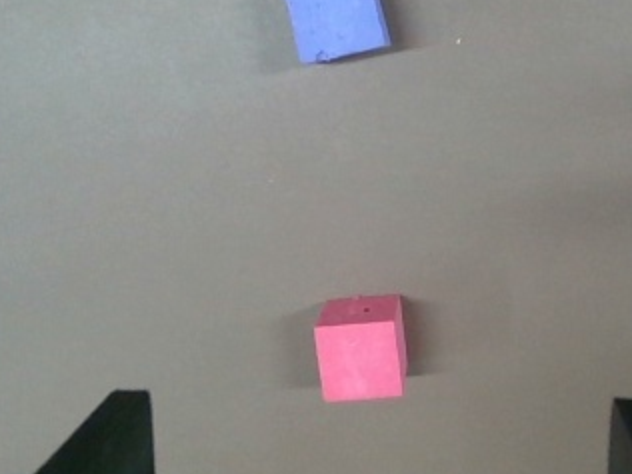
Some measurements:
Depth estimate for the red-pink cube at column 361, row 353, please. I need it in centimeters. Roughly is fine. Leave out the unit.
57
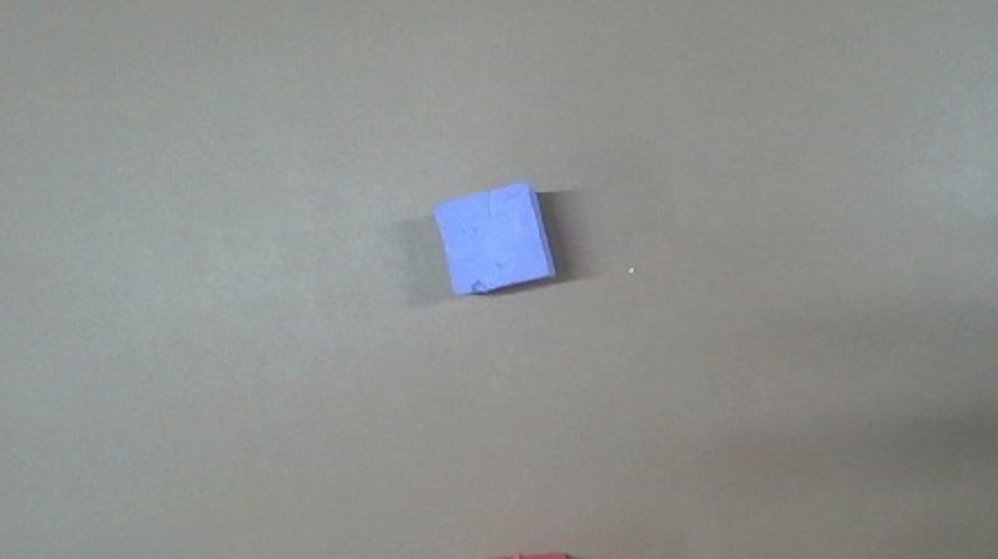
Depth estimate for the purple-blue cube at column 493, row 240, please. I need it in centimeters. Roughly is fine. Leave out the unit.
54
